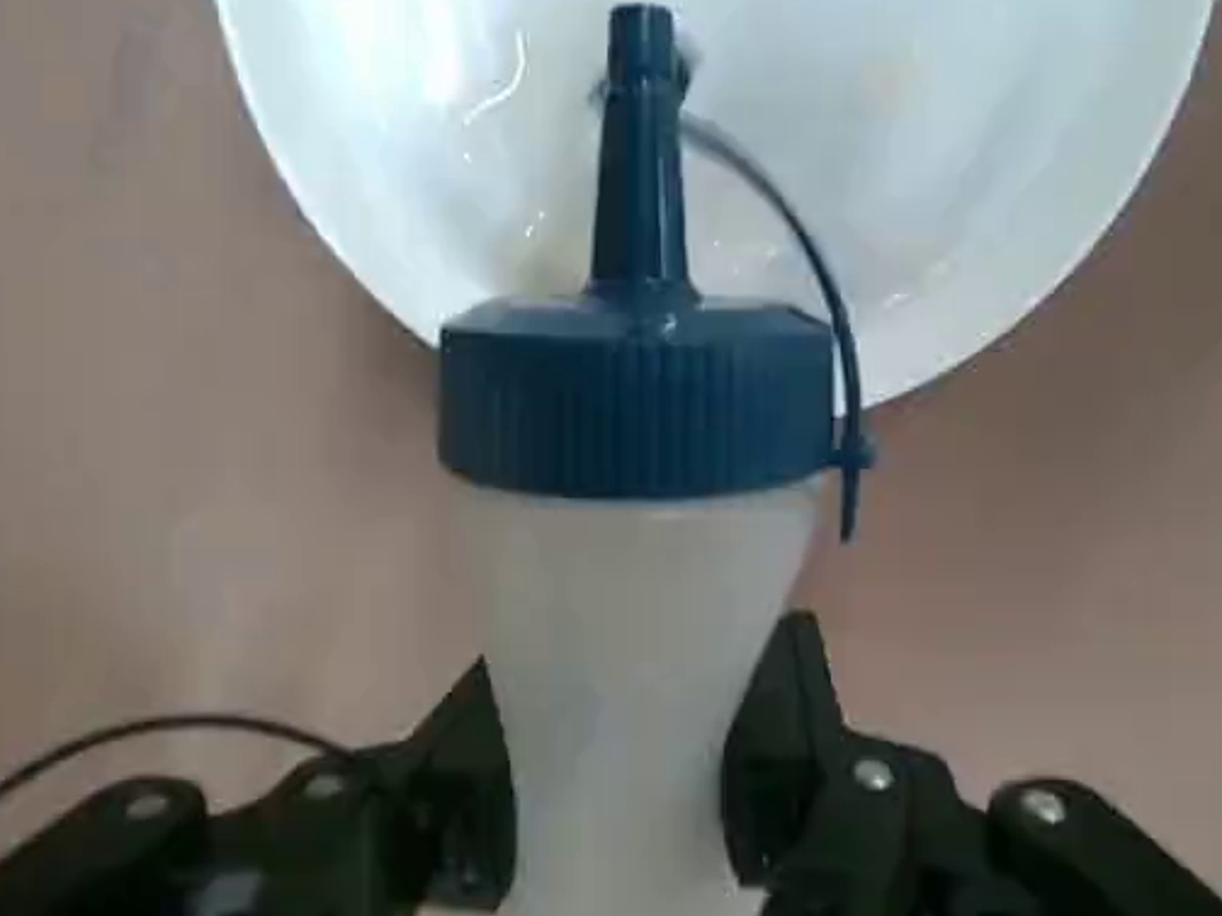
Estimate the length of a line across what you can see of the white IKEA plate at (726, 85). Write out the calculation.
True span ≈ 18.0 cm
Opposite edges: (244, 85), (1184, 85)
Apparent span = 1184 - 244 = 940 px
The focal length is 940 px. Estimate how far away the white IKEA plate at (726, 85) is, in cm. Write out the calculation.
Distance = focal length · true span / apparent span = 940 · 18.0 / 940 = 18.0 cm
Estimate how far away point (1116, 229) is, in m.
0.227
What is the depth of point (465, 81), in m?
0.187
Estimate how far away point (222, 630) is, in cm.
24.1
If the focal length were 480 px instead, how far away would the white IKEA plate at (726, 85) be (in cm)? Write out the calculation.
Distance = focal length · true span / apparent span = 480 · 18.0 / 940 = 9.2 cm
